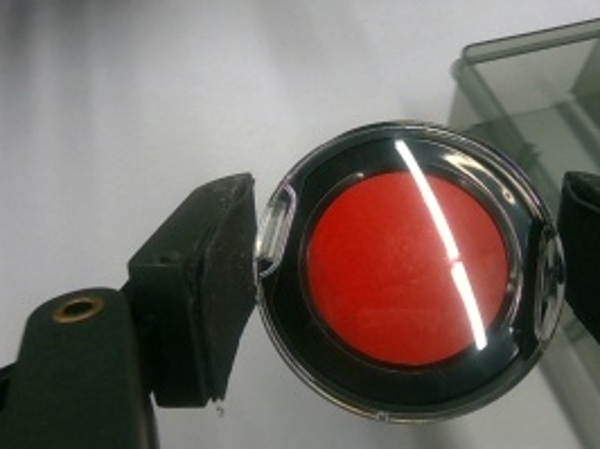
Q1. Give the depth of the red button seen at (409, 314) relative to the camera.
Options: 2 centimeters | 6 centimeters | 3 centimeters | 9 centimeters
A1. 9 centimeters

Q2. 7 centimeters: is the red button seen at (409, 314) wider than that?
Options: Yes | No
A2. No

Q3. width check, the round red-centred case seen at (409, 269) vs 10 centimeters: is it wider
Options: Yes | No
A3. No

